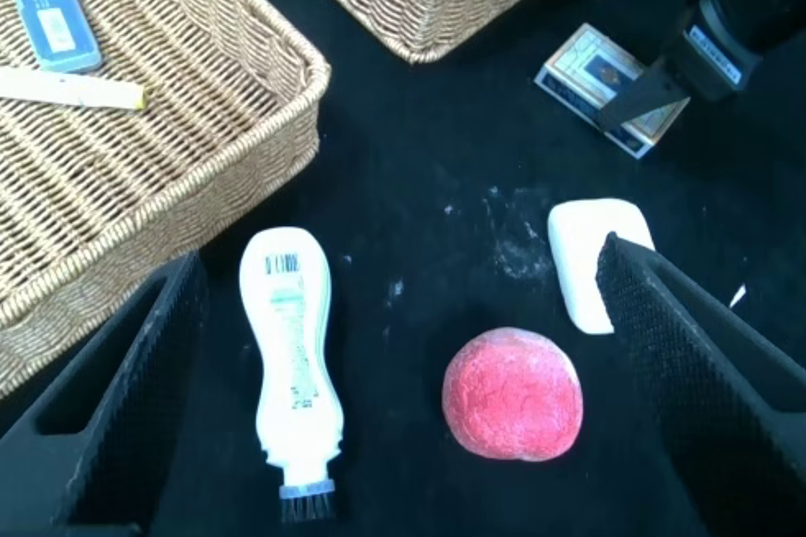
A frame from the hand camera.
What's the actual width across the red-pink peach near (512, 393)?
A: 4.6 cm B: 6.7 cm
B
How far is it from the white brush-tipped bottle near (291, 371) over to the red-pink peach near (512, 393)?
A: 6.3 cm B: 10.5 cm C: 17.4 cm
B
